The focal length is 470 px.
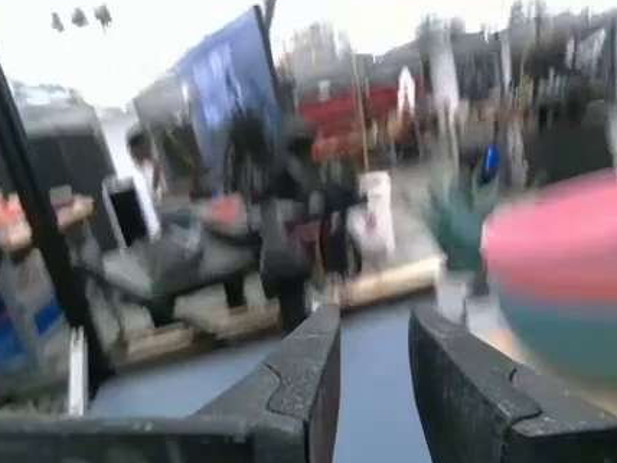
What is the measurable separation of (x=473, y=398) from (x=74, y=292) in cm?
87.5

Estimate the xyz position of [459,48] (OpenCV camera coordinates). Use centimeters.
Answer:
(134.4, -162.7, 412.7)

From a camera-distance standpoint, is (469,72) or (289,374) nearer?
(289,374)

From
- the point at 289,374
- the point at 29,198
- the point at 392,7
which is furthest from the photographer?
the point at 392,7

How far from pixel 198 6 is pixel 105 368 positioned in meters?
3.21

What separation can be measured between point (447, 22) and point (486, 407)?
4.57 metres

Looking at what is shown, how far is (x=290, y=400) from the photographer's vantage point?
0.206ft

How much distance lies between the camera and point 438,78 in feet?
13.63

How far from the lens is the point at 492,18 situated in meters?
4.12

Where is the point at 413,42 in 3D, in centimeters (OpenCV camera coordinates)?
(91.0, -163.4, 404.0)

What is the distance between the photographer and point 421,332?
89 mm

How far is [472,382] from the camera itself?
0.07 metres

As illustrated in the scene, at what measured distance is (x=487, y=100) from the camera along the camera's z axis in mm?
4281

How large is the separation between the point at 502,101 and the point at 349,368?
13.787 ft

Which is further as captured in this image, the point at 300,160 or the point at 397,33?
the point at 397,33

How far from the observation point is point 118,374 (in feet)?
3.14

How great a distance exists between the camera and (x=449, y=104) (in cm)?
421.8

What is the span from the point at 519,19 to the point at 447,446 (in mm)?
4894

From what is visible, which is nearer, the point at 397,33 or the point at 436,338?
the point at 436,338

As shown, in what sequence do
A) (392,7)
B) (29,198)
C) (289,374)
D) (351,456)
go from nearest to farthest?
(289,374)
(351,456)
(29,198)
(392,7)

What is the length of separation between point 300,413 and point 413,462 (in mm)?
547

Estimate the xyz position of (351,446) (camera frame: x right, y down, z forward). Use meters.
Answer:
(0.055, 0.273, 0.584)

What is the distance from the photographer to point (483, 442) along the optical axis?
0.207ft
